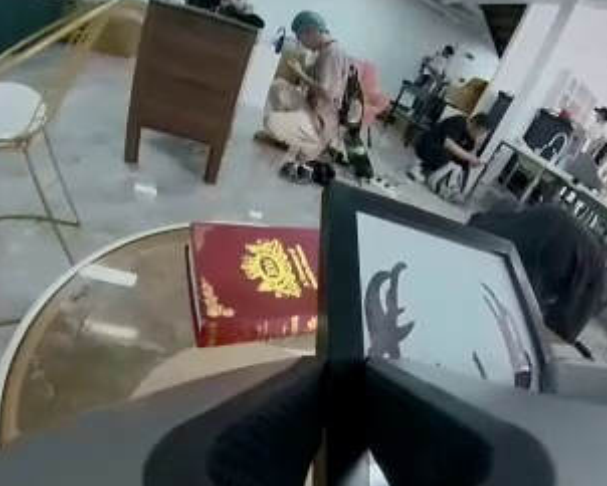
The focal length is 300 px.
Camera-to-spot at pixel (87, 179) range, in centimetres? 115.2
Camera-to-spot at pixel (187, 91) range, in centimetres? 116.8
Camera-to-spot at pixel (99, 354) range, in centimetres? 33.4
Camera-to-spot at pixel (99, 316) range, in centimetres? 35.3
Camera-to-spot at pixel (312, 324) range, in centimetres? 37.1
Camera-to-spot at pixel (163, 37) range, in centimetres? 102.0
camera to the spot at pixel (537, 15) distance pls
Report lengths in centimetres. 258.5
Find the distance between the spot at pixel (99, 316) and the spot at pixel (163, 37). Report lengths in centimetres. 116.8
